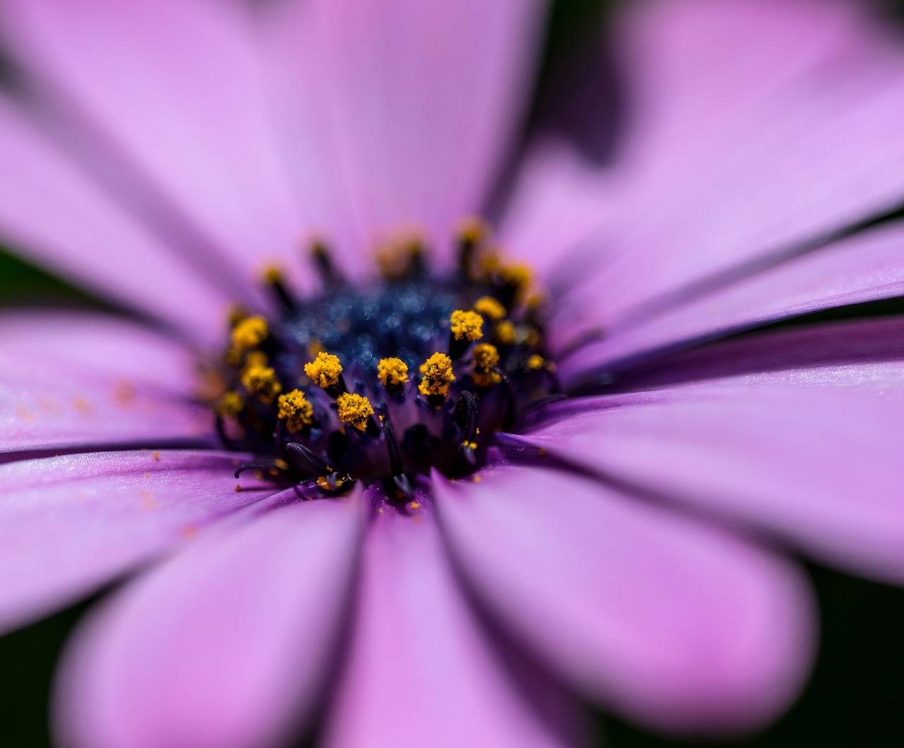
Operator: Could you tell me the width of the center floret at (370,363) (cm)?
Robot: 1.1
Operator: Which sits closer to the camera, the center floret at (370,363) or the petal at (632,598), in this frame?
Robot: petal
